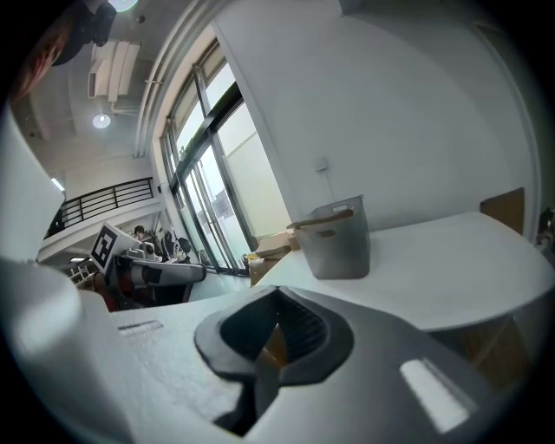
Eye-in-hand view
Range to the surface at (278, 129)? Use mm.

907 millimetres

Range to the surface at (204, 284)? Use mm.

2558 millimetres

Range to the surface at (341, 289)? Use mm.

398 millimetres

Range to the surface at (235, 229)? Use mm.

2075 millimetres

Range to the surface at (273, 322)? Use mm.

95 millimetres

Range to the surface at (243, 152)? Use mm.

1560 millimetres

